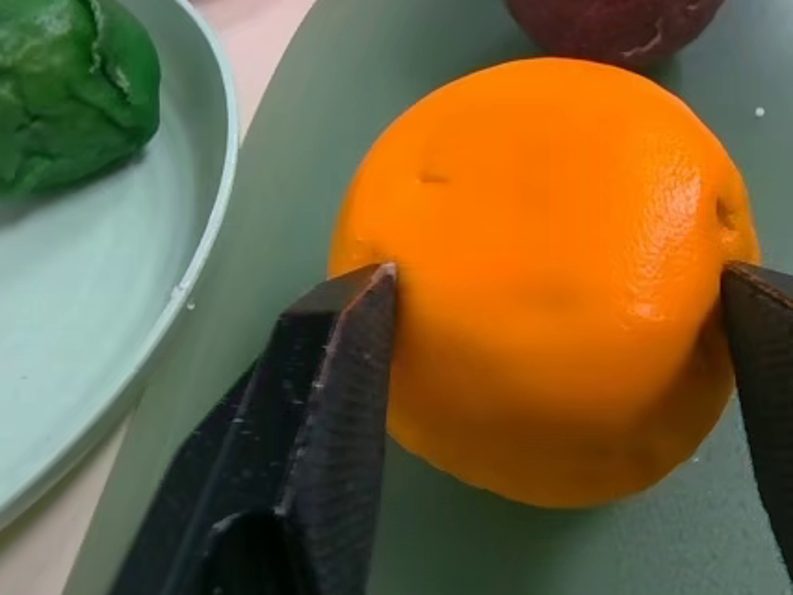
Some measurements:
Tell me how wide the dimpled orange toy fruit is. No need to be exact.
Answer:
6 cm
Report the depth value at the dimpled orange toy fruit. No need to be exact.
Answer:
10 cm
